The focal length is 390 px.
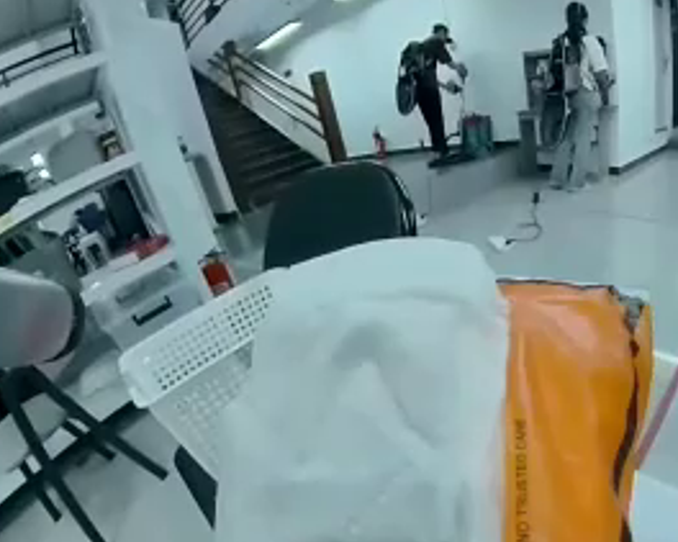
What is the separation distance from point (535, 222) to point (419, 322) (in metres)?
2.827

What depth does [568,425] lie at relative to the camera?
6.7 cm

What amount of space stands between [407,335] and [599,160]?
4183mm

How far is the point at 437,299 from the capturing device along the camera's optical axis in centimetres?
8.6

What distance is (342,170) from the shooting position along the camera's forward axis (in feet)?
2.153

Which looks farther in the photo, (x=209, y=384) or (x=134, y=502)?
(x=134, y=502)

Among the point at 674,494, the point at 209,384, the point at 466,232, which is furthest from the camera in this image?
the point at 466,232

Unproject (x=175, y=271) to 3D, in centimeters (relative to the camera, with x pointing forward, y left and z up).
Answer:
(181.3, 73.3, 1.9)

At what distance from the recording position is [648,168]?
336.5cm

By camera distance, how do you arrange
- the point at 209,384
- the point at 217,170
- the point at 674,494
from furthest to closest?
the point at 217,170 → the point at 209,384 → the point at 674,494

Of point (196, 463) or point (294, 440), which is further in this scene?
point (196, 463)

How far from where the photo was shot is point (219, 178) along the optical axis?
410.6 cm

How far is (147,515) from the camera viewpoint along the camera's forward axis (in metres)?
1.162

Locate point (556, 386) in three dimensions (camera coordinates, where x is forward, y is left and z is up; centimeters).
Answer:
(7.2, -4.7, -2.4)

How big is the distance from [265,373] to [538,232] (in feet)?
8.596

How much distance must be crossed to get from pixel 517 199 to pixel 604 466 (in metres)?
3.470

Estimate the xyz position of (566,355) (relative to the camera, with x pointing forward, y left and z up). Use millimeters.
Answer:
(79, -53, -18)

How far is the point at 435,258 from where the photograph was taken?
99 mm

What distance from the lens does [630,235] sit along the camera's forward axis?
1970mm

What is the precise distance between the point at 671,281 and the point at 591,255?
49.6 cm

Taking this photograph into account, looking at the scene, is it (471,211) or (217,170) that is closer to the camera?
(471,211)

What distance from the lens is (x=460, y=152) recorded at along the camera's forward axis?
4.267 m

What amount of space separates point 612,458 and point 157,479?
5.335ft
